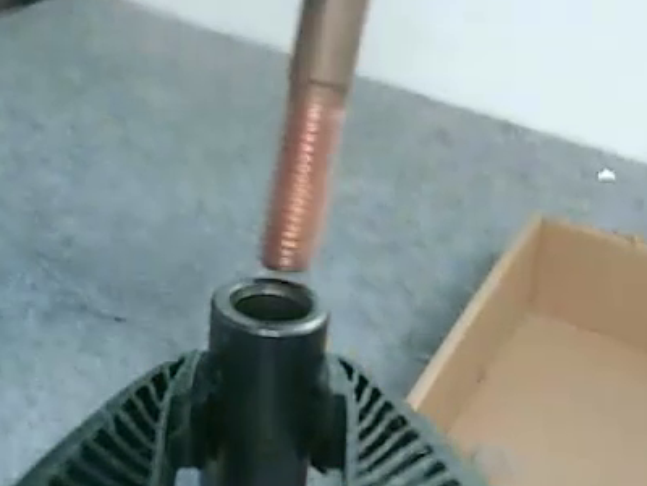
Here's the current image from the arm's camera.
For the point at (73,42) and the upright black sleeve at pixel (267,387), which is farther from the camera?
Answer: the point at (73,42)
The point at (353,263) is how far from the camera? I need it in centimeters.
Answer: 37.1 centimeters
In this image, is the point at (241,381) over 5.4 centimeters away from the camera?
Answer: yes
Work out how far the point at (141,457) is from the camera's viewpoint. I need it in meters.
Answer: 0.098 meters
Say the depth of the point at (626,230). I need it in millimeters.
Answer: 398 millimeters
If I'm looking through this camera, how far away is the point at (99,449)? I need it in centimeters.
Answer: 9.6 centimeters
